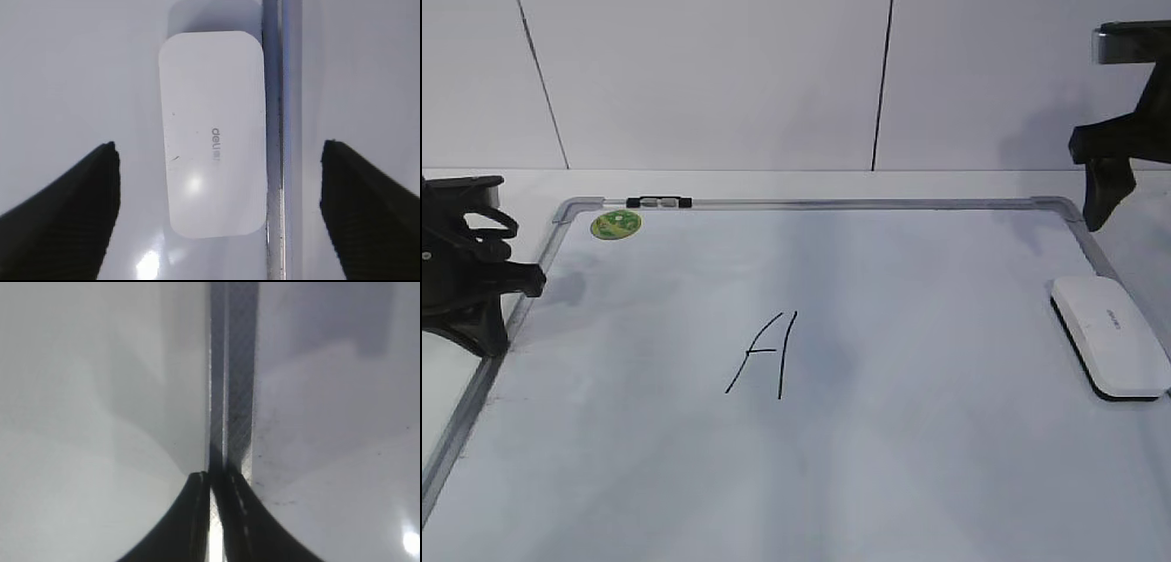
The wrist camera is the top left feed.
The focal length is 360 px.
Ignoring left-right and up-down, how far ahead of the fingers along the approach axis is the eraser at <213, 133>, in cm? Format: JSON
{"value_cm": 10.7}
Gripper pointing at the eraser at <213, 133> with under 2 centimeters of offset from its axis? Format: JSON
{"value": false}
